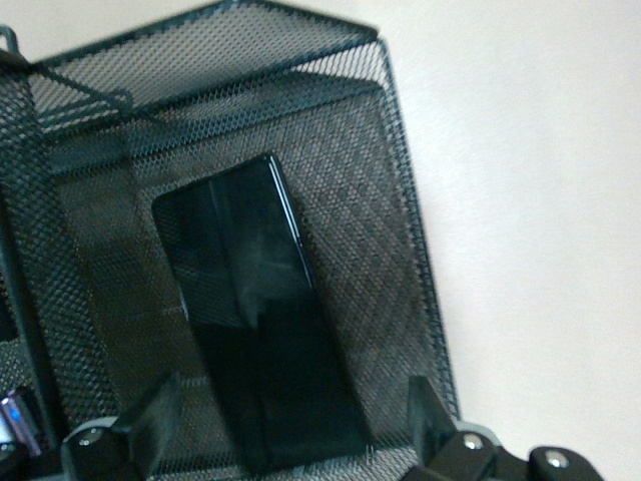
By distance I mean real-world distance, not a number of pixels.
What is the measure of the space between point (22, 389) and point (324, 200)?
0.182 meters

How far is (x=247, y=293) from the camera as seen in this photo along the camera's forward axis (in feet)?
0.686

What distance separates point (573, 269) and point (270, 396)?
0.203m

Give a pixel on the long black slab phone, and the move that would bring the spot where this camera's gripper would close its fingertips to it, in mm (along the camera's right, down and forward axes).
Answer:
[256,311], offset (-25, -22, 47)

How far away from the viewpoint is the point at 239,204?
0.660ft

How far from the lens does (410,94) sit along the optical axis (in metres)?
0.248

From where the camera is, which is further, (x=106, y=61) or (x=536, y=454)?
(x=106, y=61)

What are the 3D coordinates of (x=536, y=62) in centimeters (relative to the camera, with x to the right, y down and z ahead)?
(13.1, -11.0, 23.6)

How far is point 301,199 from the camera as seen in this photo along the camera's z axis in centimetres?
26.1

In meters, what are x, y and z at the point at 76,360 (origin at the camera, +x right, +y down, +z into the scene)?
(-0.086, 0.041, 0.134)

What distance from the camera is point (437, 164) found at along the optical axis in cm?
25.0

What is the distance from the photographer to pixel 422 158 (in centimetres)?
25.1

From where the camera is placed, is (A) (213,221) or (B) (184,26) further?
(A) (213,221)

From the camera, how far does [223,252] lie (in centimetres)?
20.7

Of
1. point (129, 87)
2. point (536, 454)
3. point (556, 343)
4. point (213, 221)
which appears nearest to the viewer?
point (536, 454)

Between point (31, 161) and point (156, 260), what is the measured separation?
149 mm

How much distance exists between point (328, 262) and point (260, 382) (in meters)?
0.088

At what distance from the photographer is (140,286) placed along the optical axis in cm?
28.0
